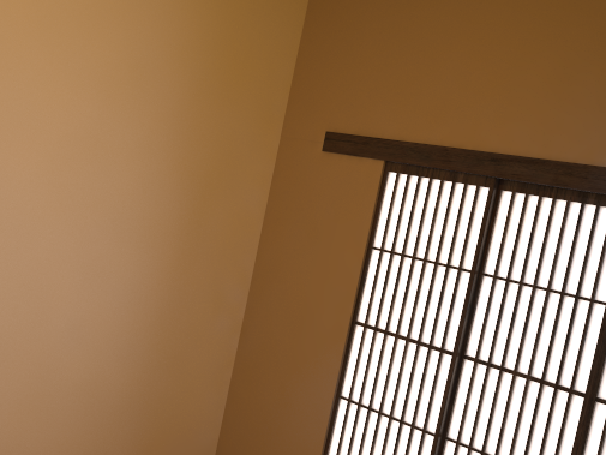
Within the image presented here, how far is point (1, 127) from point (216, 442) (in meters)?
2.22

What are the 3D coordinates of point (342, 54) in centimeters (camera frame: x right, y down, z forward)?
(20, -90, 561)

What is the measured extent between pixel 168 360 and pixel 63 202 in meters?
1.10

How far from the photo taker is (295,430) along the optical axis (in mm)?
5499

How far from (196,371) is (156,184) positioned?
42.6 inches

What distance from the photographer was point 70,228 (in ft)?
16.6

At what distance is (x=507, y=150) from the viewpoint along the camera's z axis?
4.78 meters

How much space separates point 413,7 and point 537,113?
954 millimetres

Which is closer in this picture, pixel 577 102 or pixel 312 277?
pixel 577 102

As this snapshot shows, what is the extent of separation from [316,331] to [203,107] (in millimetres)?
1295

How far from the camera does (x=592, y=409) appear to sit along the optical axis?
14.4ft

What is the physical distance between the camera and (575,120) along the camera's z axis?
4555 mm

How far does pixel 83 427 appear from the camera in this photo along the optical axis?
5.31 meters

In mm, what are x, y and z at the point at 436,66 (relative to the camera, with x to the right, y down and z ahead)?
(622, -758, 5137)

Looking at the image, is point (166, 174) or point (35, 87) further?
point (166, 174)

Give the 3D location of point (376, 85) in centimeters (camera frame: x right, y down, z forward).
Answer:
(36, -71, 540)

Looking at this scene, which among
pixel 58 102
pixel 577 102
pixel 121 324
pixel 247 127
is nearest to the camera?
pixel 577 102

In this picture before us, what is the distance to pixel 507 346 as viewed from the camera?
185 inches

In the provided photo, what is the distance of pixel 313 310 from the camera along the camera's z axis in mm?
5518

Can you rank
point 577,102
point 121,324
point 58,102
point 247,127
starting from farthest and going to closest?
point 247,127 → point 121,324 → point 58,102 → point 577,102

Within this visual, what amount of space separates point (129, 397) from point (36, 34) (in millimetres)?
1922

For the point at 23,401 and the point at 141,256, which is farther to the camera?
the point at 141,256

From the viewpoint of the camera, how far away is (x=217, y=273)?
5.73 m
